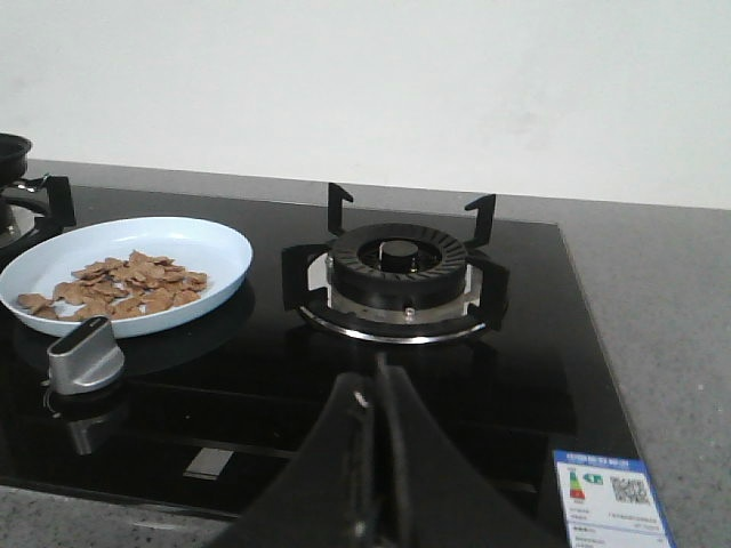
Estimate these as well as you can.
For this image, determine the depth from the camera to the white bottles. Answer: This photo doesn't show any white bottles.
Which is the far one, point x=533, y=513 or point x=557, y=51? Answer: Point x=557, y=51.
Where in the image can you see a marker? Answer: I can't find the marker in this picture.
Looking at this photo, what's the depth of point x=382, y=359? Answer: 37.1 centimetres.
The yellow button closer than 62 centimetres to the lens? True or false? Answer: I can't answer that: there isn't a yellow button in the photo.
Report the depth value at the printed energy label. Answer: 27.3 centimetres.
